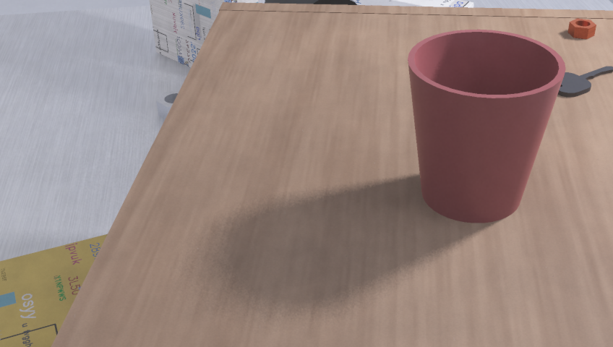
Euclidean distance the cup near 480,129 to the key near 580,82 ... 18cm
true distance the spot at pixel 410,136 to the spot at pixel 405,209 ... 7cm
distance to the nut near 582,28 minus distance to the spot at pixel 410,136 ... 10cm
